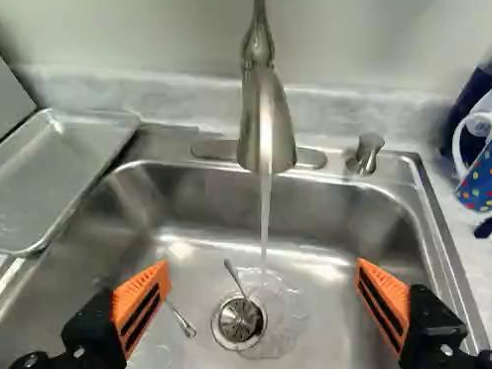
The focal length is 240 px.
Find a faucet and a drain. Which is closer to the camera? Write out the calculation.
Faucet: pixel (266, 147), depth: about 18.9 cm
Drain: pixel (239, 319), depth: about 48.7 cm
Comparison: 18.9 < 48.7
Answer: faucet
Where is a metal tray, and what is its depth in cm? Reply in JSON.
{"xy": [10, 203], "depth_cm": 38.0}
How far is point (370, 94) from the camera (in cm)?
42.5
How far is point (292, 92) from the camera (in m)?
0.441
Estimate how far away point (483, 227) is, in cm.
34.4
